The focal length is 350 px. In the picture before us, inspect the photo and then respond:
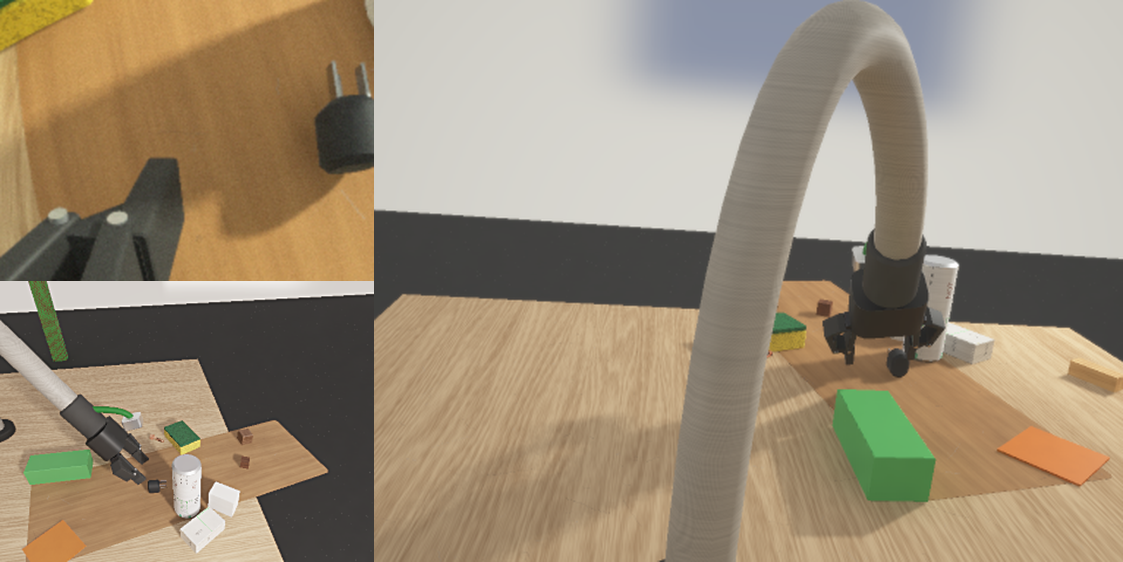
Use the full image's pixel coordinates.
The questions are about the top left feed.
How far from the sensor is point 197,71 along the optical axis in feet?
0.478

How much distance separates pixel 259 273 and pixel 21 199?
9.9cm

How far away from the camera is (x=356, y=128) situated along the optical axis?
10.9 centimetres

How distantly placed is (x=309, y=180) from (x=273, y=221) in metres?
0.022

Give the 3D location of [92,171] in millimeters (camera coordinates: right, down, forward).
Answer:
(-38, 12, 136)

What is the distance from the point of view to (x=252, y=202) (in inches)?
5.23

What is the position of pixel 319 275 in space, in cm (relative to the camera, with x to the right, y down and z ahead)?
(5.1, 5.4, 12.5)

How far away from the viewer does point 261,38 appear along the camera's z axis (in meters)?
0.150

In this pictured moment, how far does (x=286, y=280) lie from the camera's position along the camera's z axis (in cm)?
12.5

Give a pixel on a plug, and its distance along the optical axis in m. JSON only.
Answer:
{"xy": [350, 128], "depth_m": 0.110}

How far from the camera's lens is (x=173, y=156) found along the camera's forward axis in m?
0.137

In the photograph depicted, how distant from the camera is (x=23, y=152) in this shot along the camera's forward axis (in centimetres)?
13.9

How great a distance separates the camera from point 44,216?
13.2cm
